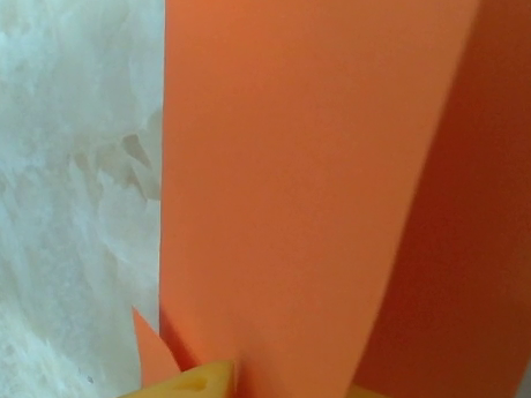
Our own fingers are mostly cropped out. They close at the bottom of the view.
If the hand keeps moving straight where it points, how far until the fingertips are level with the thin bright orange paper sheet at 312,106?
1. 24 mm
2. 113 mm
3. 52 mm
Answer: 1. 24 mm
Work out how far left or right the thin bright orange paper sheet at 312,106 is from the claw.
Answer: right 12 mm
What vertical jog, in the gripper frame, puts the fingertips in line with the thin bright orange paper sheet at 312,106?
1. down 51 mm
2. up 51 mm
Answer: 2. up 51 mm
